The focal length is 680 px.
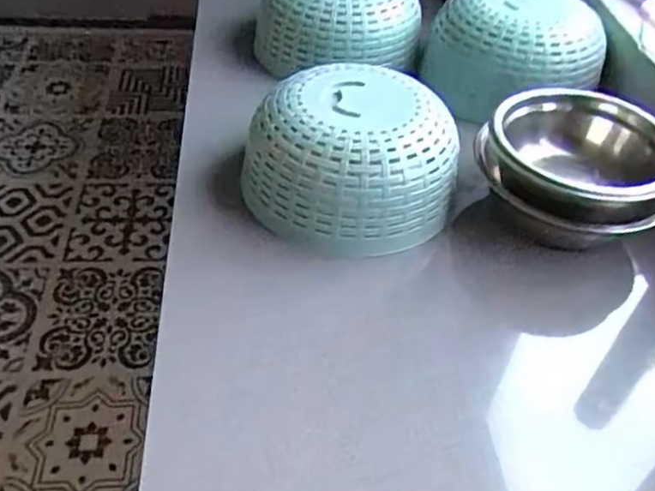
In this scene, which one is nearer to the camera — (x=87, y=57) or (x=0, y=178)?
(x=0, y=178)

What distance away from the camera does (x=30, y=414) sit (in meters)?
1.476

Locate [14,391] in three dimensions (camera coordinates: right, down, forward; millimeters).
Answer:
(-696, 324, 1513)

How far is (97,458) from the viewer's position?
4.627 ft

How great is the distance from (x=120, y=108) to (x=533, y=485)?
6.149ft

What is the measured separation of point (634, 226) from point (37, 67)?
2408 millimetres

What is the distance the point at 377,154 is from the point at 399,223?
0.076m

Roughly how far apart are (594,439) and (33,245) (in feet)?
4.807

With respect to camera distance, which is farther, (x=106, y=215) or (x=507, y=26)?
(x=106, y=215)

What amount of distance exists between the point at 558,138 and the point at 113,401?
113.7cm

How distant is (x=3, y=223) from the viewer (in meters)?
1.886

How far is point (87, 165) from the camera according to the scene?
7.017 feet

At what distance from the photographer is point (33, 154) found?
2.130m

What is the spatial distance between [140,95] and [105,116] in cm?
20.0

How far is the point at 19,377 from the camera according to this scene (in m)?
1.540

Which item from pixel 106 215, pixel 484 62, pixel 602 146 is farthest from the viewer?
pixel 106 215

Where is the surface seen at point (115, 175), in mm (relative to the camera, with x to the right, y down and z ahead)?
(-650, -215, 2088)

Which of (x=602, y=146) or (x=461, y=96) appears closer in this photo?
(x=602, y=146)

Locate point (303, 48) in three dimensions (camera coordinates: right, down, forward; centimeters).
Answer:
(-3.5, -28.4, 98.3)

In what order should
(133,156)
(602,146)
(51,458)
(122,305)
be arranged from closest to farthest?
1. (602,146)
2. (51,458)
3. (122,305)
4. (133,156)

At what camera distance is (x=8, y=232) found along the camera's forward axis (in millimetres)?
1865

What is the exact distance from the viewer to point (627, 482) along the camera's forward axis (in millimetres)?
1077

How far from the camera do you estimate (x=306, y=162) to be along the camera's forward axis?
2.196 feet
